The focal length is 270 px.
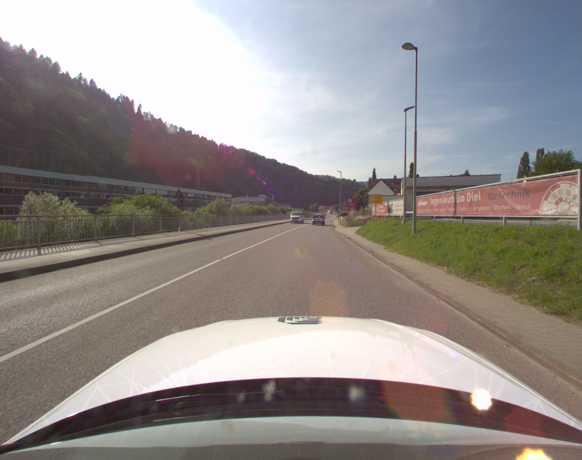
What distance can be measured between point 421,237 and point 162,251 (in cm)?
985

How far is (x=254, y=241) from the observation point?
1445 cm

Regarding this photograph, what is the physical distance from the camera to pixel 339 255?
32.3 ft

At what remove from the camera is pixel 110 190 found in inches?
2834

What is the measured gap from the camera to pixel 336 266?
778 cm

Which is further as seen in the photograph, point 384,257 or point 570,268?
point 384,257

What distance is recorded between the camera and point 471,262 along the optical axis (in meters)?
6.29

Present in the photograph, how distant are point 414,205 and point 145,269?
9960mm

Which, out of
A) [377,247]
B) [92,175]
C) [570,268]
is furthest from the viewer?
[92,175]

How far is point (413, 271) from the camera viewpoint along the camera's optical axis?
6.67 metres

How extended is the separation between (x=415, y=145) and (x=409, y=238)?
12.6 ft

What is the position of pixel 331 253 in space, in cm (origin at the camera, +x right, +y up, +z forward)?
(156, -86, 1029)

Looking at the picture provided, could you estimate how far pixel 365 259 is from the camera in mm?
9045

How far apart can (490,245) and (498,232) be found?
3.06 feet

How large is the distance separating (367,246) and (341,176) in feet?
101

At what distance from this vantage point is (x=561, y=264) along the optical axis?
14.6 ft

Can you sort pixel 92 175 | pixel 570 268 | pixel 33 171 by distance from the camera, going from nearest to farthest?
pixel 570 268, pixel 33 171, pixel 92 175

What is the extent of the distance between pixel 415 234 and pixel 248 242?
801cm

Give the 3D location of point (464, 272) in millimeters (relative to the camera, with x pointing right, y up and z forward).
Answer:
(4009, -962, 6176)

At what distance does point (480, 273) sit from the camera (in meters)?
5.79

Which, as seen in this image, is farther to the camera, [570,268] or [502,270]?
[502,270]

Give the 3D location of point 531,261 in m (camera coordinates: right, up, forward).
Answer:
(4.52, -0.57, 4.99)

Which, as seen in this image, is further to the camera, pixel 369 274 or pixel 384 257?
pixel 384 257
